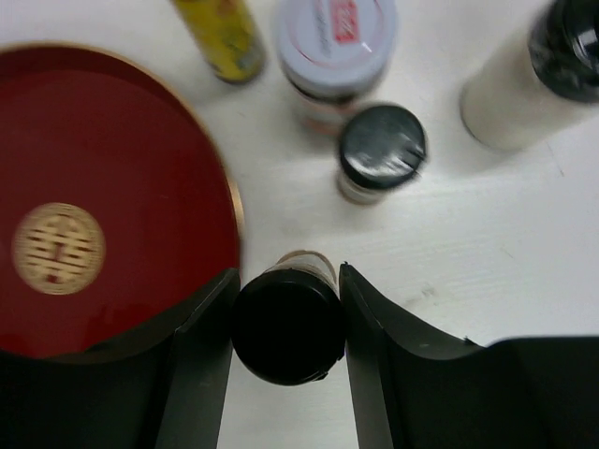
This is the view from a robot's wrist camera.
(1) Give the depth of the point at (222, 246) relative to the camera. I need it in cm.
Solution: 27.1 centimeters
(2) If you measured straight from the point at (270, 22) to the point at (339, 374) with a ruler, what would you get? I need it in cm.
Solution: 26.7 centimeters
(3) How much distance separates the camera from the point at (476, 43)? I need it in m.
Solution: 0.265 meters
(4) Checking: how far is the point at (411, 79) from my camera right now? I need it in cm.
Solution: 26.8 centimeters
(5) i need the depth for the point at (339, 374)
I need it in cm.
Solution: 26.7 centimeters
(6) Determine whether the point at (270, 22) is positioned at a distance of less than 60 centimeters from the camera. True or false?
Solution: True
